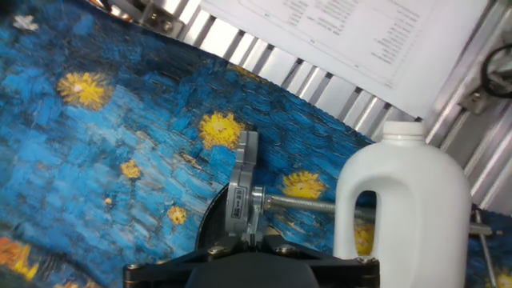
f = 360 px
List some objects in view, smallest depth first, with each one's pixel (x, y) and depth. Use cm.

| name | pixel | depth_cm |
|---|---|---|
| white plastic jug | [424, 200] | 32.9 |
| white paper sheet | [402, 53] | 43.4 |

